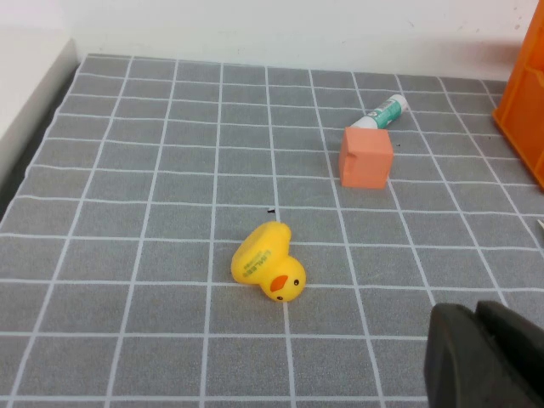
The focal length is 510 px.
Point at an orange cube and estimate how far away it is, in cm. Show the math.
Pixel: (365, 161)
Edge pixels: (364, 188), (368, 129)
Apparent span = sqrt((368 - 364)^2 + (188 - 129)^2) = 59 px
Physical span: about 4.9 cm
Depth = focal length * physical span / apparent span = 510 * 4.9 / 59 = 42.4 cm
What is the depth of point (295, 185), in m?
0.429
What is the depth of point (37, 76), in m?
0.513
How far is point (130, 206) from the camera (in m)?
0.396
